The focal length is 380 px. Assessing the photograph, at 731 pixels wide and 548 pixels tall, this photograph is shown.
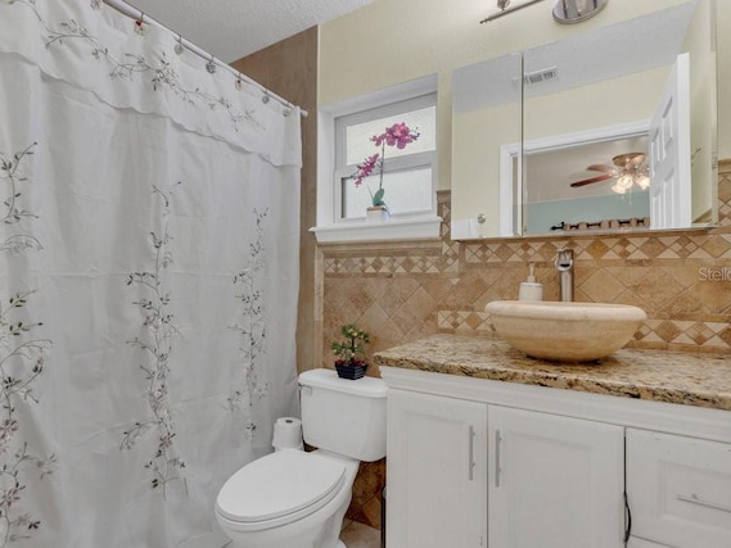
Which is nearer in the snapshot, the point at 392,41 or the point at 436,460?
the point at 436,460

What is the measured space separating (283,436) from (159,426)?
0.54m

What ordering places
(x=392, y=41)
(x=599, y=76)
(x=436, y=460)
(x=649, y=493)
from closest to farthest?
(x=649, y=493) → (x=436, y=460) → (x=599, y=76) → (x=392, y=41)

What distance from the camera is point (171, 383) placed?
55.7 inches

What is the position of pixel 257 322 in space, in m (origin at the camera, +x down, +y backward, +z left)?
(0.23, -1.77, 0.50)

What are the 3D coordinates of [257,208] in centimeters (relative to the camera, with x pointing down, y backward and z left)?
(-30, -177, 50)

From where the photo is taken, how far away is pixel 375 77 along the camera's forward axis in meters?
1.82

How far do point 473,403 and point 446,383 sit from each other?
0.28 feet

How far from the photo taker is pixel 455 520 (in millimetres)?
1038

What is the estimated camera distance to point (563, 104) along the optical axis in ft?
4.50

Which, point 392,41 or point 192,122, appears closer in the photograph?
point 192,122

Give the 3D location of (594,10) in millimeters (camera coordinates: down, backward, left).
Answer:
(-923, -1349, -801)

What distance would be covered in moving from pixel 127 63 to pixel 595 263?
1.73m

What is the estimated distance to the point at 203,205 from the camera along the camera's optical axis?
5.01 ft

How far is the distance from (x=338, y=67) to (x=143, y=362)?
63.1 inches

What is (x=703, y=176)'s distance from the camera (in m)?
1.16

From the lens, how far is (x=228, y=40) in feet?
6.71

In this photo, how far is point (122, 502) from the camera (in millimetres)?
1282

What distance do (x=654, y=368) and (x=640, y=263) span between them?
438mm

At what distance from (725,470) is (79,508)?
1.68 meters

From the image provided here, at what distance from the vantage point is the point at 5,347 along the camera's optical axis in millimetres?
1021

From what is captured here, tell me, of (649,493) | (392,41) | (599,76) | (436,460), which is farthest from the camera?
(392,41)
